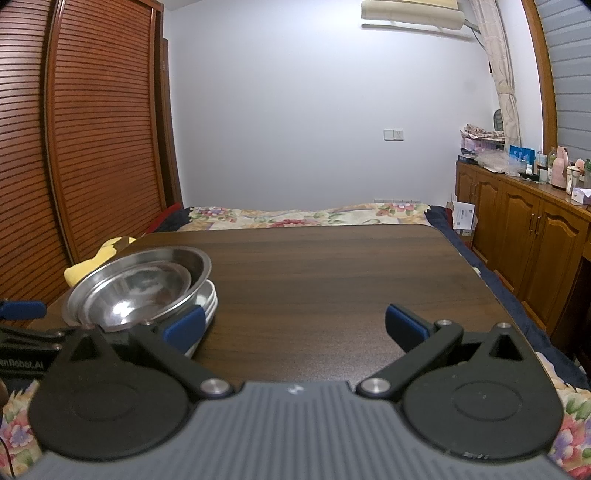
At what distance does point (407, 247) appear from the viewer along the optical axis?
0.44 m

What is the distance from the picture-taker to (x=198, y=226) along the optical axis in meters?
1.38

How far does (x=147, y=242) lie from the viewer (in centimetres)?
55.8

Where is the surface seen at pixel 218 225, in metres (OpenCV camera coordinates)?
(-0.424, -0.104, 1.417)

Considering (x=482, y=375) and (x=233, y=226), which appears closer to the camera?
(x=482, y=375)

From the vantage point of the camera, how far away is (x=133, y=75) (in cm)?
97.8

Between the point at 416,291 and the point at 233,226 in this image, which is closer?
the point at 416,291

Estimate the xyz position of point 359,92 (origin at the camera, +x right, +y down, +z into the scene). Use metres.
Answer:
(0.492, -1.211, 1.905)

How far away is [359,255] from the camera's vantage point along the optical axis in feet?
1.39

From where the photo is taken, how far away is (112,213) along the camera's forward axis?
98.7 cm

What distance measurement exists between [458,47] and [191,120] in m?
2.46

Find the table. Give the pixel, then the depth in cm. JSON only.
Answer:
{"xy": [332, 266], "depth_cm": 39.8}

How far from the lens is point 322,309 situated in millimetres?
302

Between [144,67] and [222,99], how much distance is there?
3.472ft

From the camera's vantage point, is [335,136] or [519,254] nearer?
[519,254]

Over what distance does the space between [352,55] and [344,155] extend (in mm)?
866

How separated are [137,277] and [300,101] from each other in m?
2.08

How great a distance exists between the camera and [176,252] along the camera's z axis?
311 millimetres
